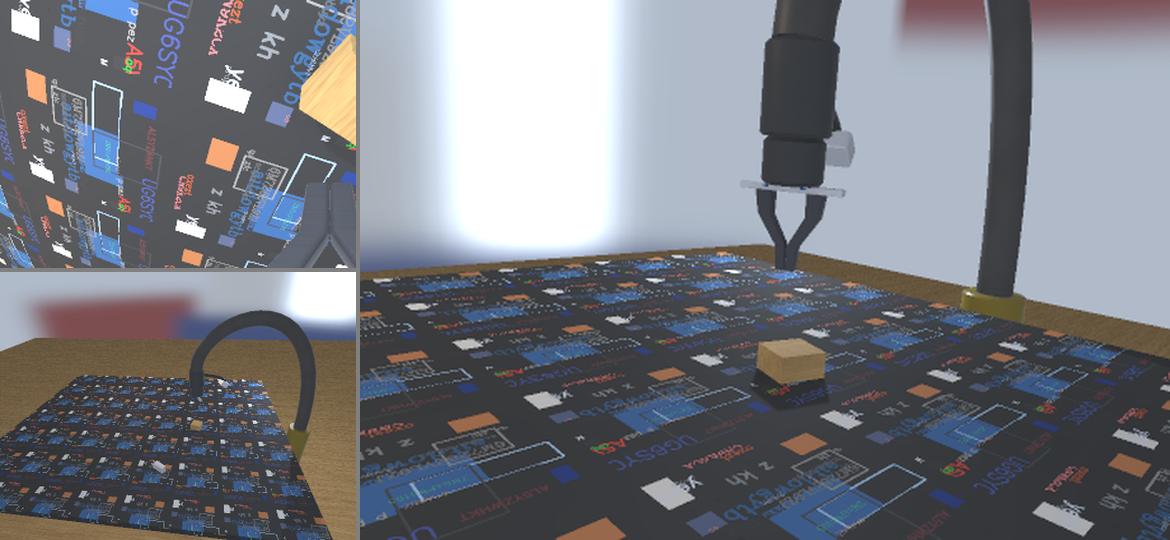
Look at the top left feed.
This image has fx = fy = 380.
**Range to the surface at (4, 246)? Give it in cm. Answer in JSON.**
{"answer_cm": 56.5}

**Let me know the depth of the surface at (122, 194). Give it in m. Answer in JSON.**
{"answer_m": 0.351}

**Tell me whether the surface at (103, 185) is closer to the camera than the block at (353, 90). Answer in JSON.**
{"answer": false}

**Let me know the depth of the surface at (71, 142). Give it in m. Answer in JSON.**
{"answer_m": 0.327}

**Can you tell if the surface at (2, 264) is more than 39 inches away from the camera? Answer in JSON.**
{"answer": false}

